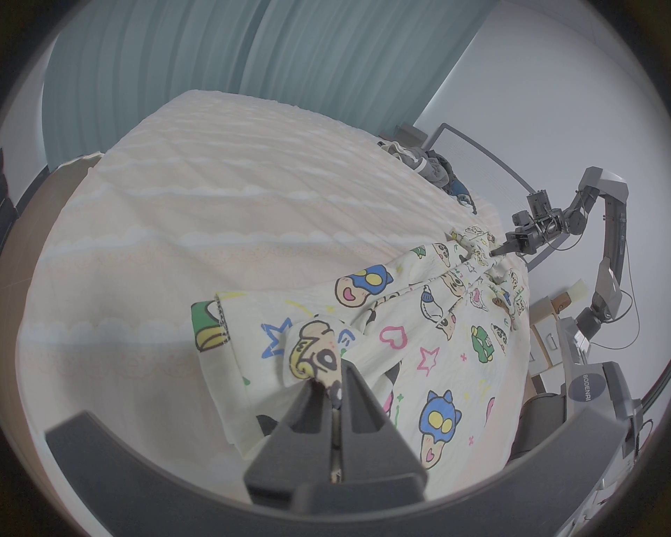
(1) the depth at point column 451, row 163?
1) 137.1 cm 2) 209.7 cm
Solution: 1
(2) i need the depth for point column 383, row 171
1) 26.8 cm 2) 44.8 cm
Solution: 2
(3) What is the Euclidean distance between point column 454, row 390 and point column 384, row 252?
1) 15.9 cm 2) 8.2 cm
Solution: 1
(4) In the actual world, point column 451, row 163 is how far from point column 425, row 127?
1) 88.2 cm 2) 33.9 cm 3) 54.7 cm
Solution: 3
(5) What's the spatial distance between point column 175, row 253 and point column 462, row 317?
1) 29.5 cm 2) 14.5 cm 3) 60.0 cm
Solution: 1
(6) the depth at point column 462, row 317?
1) 18.8 cm 2) 29.7 cm 3) 47.0 cm
Solution: 1
(7) In this picture, how far from the camera is point column 384, row 252?
1) 21.2 cm 2) 45.3 cm
Solution: 1
(8) depth check: point column 425, row 127 beyond point column 454, row 390?
1) No 2) Yes
Solution: 2
